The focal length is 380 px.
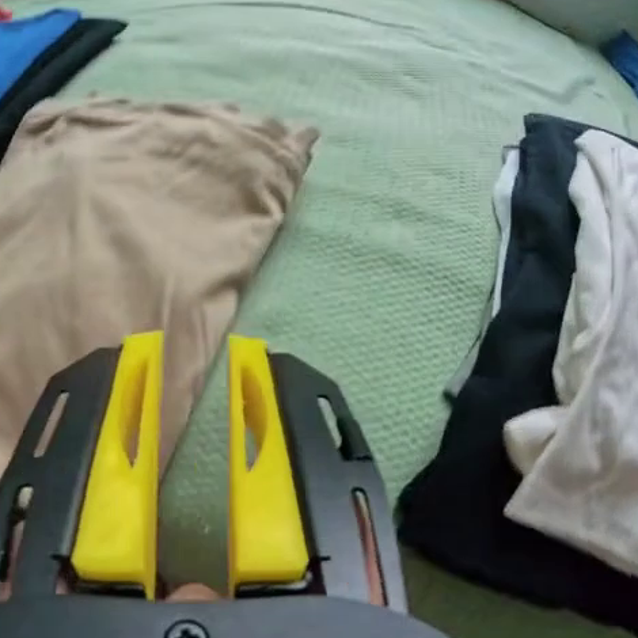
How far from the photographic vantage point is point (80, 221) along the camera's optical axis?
0.27 meters

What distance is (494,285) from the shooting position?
332 mm

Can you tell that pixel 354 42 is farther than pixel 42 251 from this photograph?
Yes

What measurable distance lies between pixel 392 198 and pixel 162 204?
214mm

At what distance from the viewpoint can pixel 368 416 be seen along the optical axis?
0.836 feet

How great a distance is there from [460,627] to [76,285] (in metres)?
0.41

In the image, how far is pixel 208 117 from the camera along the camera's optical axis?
332mm

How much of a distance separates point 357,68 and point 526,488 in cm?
52.9

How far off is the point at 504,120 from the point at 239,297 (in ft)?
1.58

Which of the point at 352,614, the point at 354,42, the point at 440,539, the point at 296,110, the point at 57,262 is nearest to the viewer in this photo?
the point at 352,614

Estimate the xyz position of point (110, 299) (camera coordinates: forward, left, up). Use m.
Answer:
(0.255, 0.155, 0.017)

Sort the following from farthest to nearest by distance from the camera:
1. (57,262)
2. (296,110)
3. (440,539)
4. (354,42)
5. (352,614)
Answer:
1. (354,42)
2. (296,110)
3. (57,262)
4. (440,539)
5. (352,614)

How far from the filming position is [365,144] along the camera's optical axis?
39.8 centimetres

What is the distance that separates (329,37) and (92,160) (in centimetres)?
45.0

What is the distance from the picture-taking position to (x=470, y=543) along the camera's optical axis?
19.7 cm

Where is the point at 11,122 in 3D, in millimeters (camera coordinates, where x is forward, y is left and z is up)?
(306, 332, 243)

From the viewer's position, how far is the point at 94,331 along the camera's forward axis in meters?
0.24

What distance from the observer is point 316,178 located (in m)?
0.36

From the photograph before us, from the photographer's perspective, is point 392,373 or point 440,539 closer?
point 440,539

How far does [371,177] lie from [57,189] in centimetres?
30.0

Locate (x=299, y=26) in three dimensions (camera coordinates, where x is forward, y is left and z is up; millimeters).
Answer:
(539, -3, 485)

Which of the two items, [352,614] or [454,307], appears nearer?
[352,614]

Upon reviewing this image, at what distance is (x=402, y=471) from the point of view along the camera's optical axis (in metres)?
0.24
